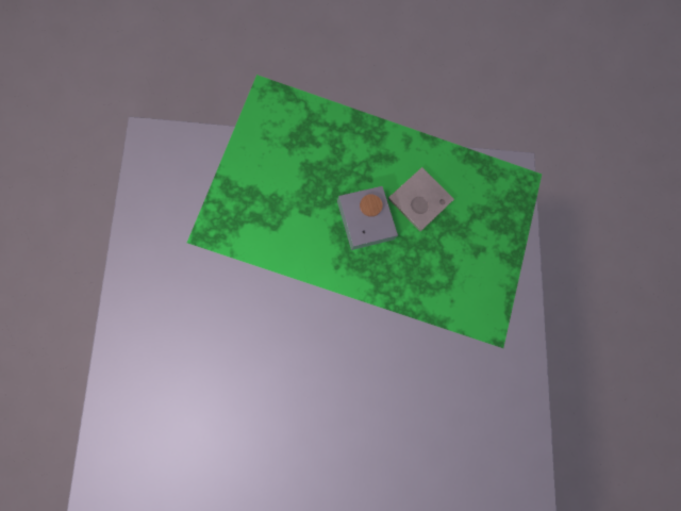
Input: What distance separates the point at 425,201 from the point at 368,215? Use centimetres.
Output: around 13.0 centimeters
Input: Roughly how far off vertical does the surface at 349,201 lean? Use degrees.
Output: around 90°
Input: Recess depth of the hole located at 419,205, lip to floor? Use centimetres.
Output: around 0.4 centimeters
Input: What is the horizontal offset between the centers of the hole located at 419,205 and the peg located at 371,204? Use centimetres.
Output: around 10.2 centimeters
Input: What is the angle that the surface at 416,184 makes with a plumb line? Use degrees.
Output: around 90°
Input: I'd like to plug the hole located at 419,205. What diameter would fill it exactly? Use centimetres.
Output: around 3.6 centimeters
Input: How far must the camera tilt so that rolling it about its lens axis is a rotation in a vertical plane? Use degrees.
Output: around 75°
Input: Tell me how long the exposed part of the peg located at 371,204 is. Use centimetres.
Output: around 0.7 centimeters
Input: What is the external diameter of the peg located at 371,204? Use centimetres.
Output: around 4.2 centimeters
